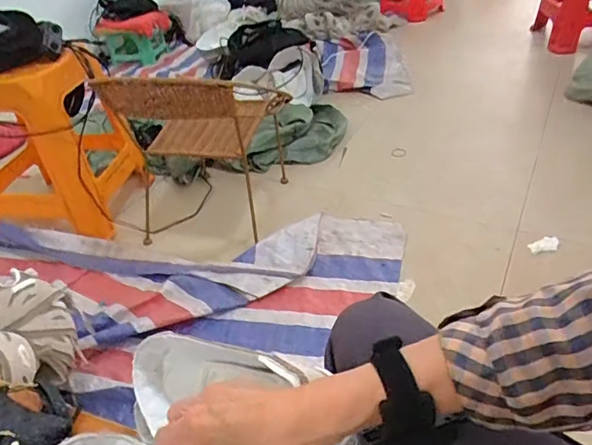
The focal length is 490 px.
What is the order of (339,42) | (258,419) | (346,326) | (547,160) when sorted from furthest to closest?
(339,42) → (547,160) → (346,326) → (258,419)

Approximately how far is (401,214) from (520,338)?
1078 mm

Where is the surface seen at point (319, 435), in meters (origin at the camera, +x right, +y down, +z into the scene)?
(0.015, 0.139, 0.325)

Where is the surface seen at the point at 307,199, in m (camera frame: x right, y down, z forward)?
(0.034, -0.067, 1.428)

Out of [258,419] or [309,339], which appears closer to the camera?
[258,419]

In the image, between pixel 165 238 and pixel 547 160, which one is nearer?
pixel 165 238

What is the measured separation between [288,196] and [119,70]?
1368 mm

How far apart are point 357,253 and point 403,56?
1.367 metres

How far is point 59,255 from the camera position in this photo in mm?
1289

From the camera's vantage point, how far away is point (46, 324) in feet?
2.749

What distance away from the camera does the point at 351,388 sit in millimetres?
335

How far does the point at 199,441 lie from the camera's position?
0.338 metres

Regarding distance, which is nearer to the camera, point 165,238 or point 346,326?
point 346,326

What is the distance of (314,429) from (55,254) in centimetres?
116.4

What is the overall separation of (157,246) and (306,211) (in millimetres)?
432

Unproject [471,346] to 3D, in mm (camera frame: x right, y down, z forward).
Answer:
(117, 82, 332)

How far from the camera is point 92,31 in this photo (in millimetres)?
2407

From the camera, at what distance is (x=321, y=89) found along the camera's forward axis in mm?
1845

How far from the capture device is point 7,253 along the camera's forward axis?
1.312 meters

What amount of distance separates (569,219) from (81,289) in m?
1.310

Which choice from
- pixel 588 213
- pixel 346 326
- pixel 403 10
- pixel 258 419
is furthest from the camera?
pixel 403 10

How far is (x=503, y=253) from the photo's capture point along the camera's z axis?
48.73 inches

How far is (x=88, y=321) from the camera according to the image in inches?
40.96
